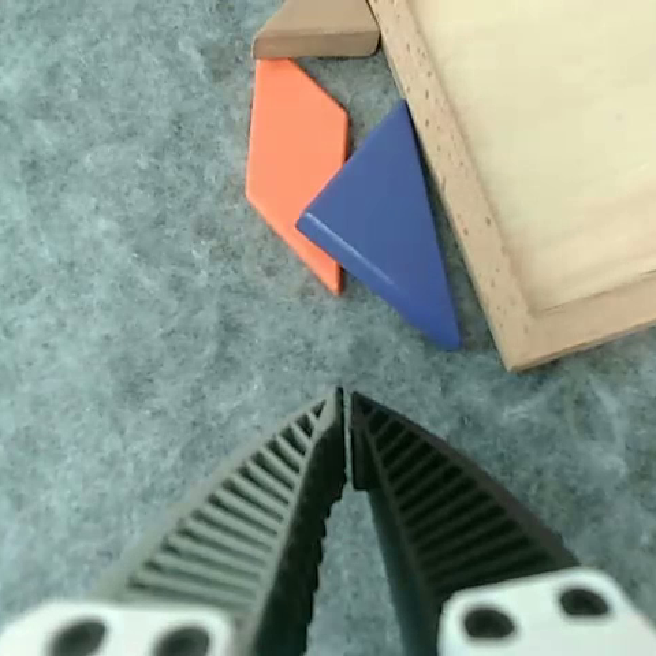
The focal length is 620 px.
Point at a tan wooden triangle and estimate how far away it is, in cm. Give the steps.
Pixel: (320, 30)
Endpoints: (260, 29), (379, 29)
Apparent size = 379 − 260 = 119 px
Actual size ≈ 2.9 cm
Distance = focal length × actual size / apparent size = 620 × 2.9 / 119 = 15.1 cm
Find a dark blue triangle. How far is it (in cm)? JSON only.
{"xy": [388, 226], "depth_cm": 13.7}
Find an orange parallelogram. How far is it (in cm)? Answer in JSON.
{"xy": [295, 156], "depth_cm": 14.9}
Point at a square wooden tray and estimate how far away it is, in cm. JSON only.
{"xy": [466, 205], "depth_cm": 13.8}
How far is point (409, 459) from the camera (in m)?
0.103
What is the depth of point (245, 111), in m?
0.153
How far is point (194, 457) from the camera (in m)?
0.137
